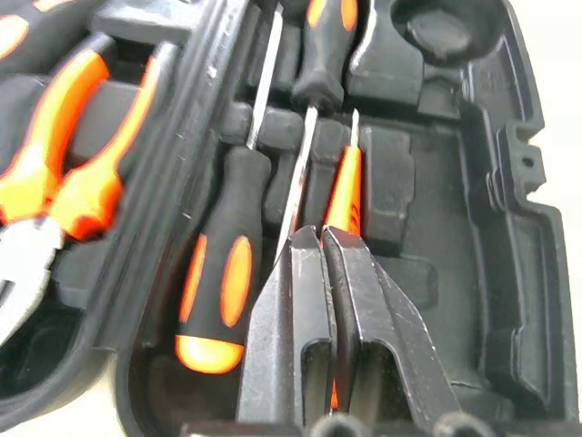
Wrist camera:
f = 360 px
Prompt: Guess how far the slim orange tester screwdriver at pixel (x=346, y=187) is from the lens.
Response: That's 141mm.

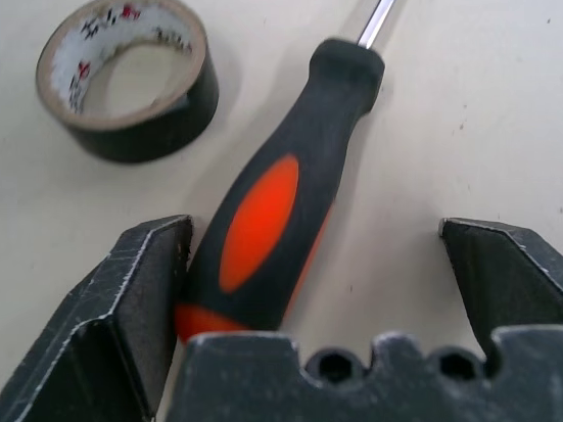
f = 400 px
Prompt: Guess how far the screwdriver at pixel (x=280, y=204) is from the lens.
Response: That's 91mm.

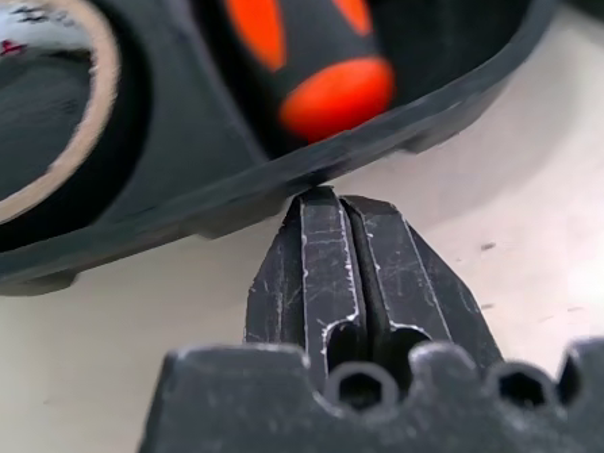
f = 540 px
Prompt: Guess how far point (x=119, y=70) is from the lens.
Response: That's 97mm.

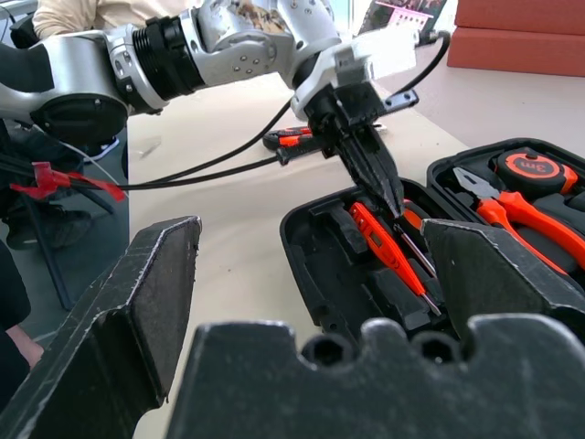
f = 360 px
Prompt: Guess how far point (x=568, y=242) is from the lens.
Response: That's 262mm.

